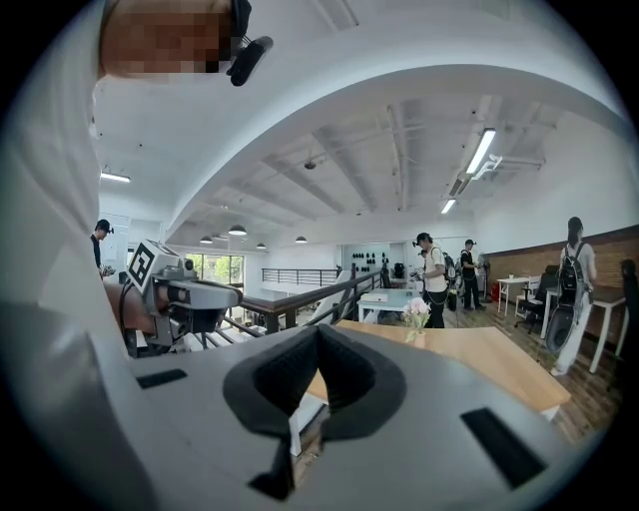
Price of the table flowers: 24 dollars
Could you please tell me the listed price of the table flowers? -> 24 dollars
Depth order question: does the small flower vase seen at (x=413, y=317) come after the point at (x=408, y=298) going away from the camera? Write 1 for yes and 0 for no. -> 0
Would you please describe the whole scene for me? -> This is a wide, fisheye view of a bright indoor room with white walls and a white ceiling, seen from just behind a dark gripper. Several people are standing around the room among tables, and there is a dark railing near the middle. A wooden-topped table with some flowers on it stands just beyond the gripper.
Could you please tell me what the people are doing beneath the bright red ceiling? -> The ceiling is actually white rather than red, and the people beneath it are mostly standing around the room.
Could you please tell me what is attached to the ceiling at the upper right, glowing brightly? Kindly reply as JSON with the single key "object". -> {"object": "ceiling light"}
